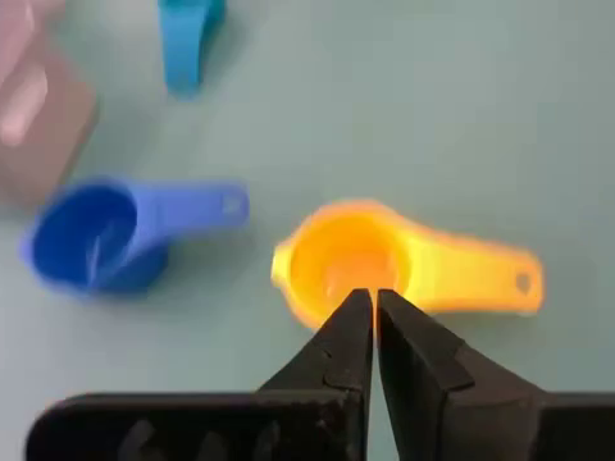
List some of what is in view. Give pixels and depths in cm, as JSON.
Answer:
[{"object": "yellow cup", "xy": [358, 261], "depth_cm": 25.7}, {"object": "blue cup", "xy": [95, 237], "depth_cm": 30.5}]

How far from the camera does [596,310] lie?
0.708 feet

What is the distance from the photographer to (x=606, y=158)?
9.83 inches

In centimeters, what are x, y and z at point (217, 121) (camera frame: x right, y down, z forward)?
(-7.2, -8.8, 33.8)

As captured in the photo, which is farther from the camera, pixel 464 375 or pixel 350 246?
pixel 350 246

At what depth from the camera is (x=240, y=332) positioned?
260mm

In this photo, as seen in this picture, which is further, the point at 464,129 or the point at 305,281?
the point at 464,129

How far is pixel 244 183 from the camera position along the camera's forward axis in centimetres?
30.7

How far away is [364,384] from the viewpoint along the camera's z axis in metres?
0.063

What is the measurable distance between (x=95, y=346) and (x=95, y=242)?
7.3 cm

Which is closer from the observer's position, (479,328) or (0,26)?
(479,328)

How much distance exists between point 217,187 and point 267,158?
0.058 m

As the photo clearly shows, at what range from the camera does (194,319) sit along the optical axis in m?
0.271

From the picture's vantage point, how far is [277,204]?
0.293 meters

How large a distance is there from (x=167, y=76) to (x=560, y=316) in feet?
1.118

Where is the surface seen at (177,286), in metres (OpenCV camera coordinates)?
(-0.087, 0.037, 0.284)

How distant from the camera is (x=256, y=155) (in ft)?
1.034

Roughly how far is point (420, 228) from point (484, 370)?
0.204 m
